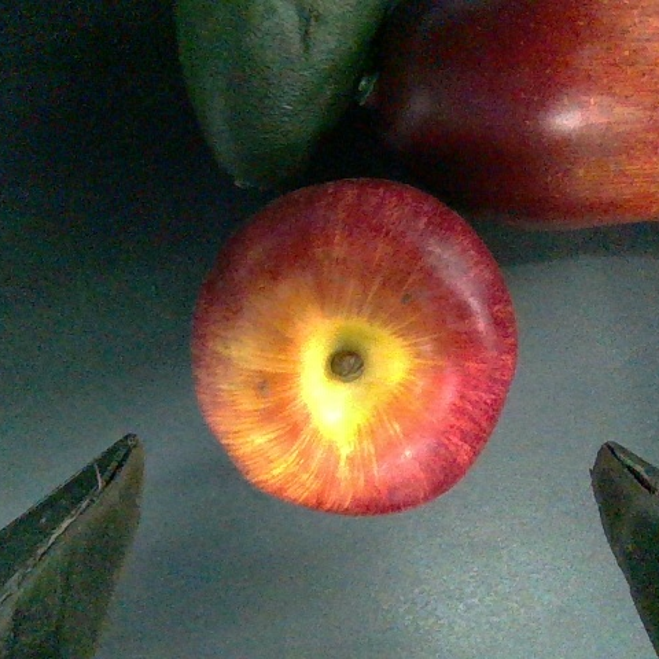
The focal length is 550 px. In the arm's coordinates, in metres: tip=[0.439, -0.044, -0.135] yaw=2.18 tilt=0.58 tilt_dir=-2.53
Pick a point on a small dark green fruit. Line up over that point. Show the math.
Small dark green fruit: at (275, 83)
Going straight down, the gripper lands at: (360, 449)
Offset right in the image ≈ -0.020 m
Offset up in the image ≈ 0.083 m
Image right, in the arm's axes = (cos(yaw), sin(yaw)) = (cos(2.18), sin(2.18)) = (-0.572, 0.820)
Image up, in the arm's axes = (-sin(yaw), cos(yaw)) = (-0.820, -0.572)
Move = offset right × image right + offset up × image up = -0.020 × (-0.572, 0.820) + 0.083 × (-0.820, -0.572) = (-0.057, -0.064) m
Goal = tip + move = (0.439, -0.044) + (-0.057, -0.064) = (0.382, -0.108) m
Length of the move = √((-0.057)² + (-0.064)²) = 0.086 m
Lined up already (within 0.02 m)? 0.086 ≥ 0.02, so no
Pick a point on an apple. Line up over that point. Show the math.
Apple: at (353, 348)
Going straight down, the gripper lands at: (360, 449)
Offset right in the image ≈ -0.002 m
Offset up in the image ≈ 0.021 m
Image right, in the arm's axes = (cos(yaw), sin(yaw)) = (cos(2.18), sin(2.18)) = (-0.572, 0.820)
Image up, in the arm's axes = (-sin(yaw), cos(yaw)) = (-0.820, -0.572)
Move = offset right × image right + offset up × image up = -0.002 × (-0.572, 0.820) + 0.021 × (-0.820, -0.572) = (-0.016, -0.014) m
Goal = tip + move = (0.439, -0.044) + (-0.016, -0.014) = (0.423, -0.058) m
Length of the move = √((-0.016)² + (-0.014)²) = 0.021 m
Lined up already (within 0.02 m)? 0.021 ≥ 0.02, so no
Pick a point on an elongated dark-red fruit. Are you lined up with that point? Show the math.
Elongated dark-red fruit: at (584, 111)
Going straight down, the gripper lands at: (360, 449)
Offset right in the image ≈ 0.047 m
Offset up in the image ≈ 0.072 m
Image right, in the arm's axes = (cos(yaw), sin(yaw)) = (cos(2.18), sin(2.18)) = (-0.572, 0.820)
Image up, in the arm's axes = (-sin(yaw), cos(yaw)) = (-0.820, -0.572)
Move = offset right × image right + offset up × image up = 0.047 × (-0.572, 0.820) + 0.072 × (-0.820, -0.572) = (-0.086, -0.003) m
Goal = tip + move = (0.439, -0.044) + (-0.086, -0.003) = (0.353, -0.047) m
Length of the move = √((-0.086)² + (-0.003)²) = 0.086 m
Lined up (within 0.02 m)? 0.086 ≥ 0.02, so no
